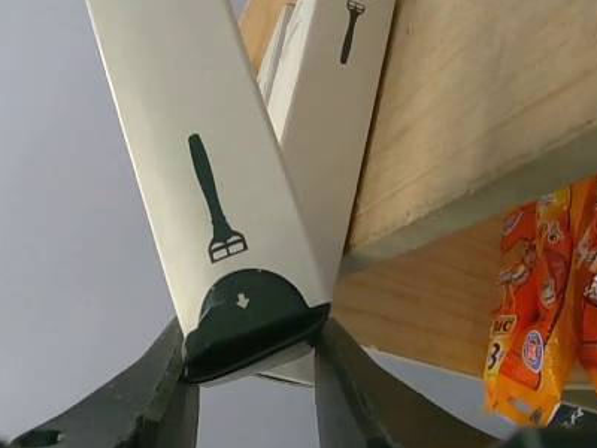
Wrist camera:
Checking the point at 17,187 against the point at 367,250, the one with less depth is the point at 367,250.
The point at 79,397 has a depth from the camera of 0.674m.
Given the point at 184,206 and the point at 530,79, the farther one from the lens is the point at 530,79.
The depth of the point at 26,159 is 0.573m.
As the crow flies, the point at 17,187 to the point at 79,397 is 0.263m.
